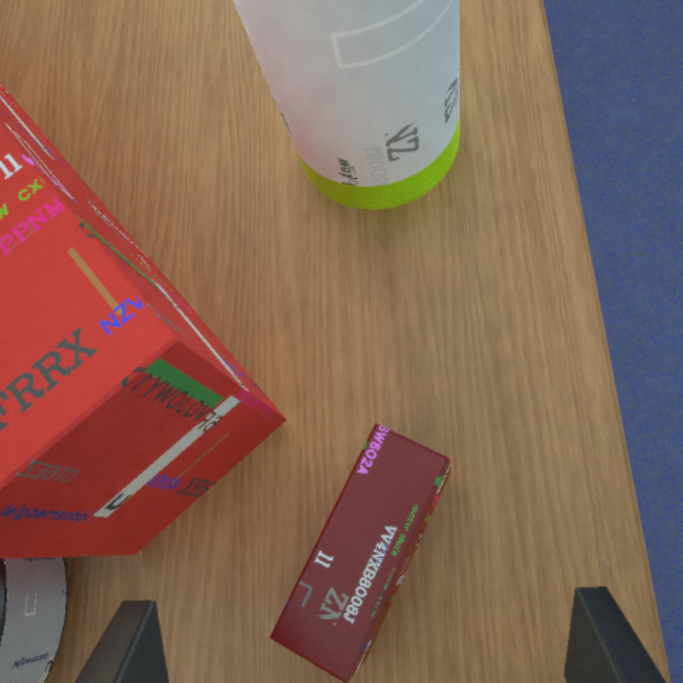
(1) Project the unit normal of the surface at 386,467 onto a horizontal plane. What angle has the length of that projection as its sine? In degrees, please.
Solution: 0
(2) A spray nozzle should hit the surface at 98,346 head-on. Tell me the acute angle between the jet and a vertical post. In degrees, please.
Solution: 0
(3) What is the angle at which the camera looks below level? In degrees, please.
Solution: 69
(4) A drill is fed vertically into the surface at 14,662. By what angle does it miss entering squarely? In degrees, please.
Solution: 90
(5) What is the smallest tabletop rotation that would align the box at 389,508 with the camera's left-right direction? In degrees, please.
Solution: 62
